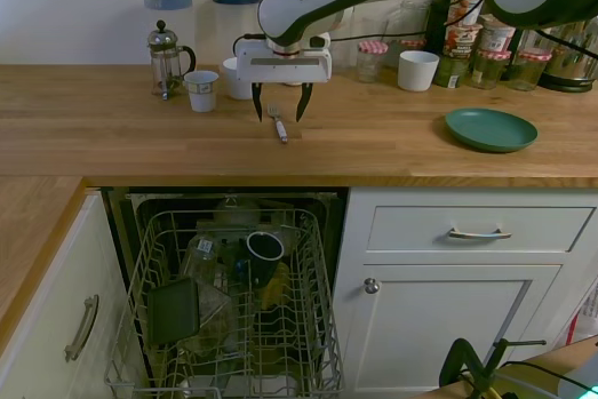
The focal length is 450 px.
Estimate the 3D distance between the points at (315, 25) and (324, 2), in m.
0.083
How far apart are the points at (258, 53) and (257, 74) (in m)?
0.046
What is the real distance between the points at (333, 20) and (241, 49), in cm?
20.9
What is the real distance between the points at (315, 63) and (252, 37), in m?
0.139
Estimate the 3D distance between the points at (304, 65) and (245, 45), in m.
0.129
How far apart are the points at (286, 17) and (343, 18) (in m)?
0.129
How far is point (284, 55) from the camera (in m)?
0.906
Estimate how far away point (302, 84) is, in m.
0.969
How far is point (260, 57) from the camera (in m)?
0.924
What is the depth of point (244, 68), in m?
0.935
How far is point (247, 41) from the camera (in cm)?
91.4
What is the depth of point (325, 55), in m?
0.913
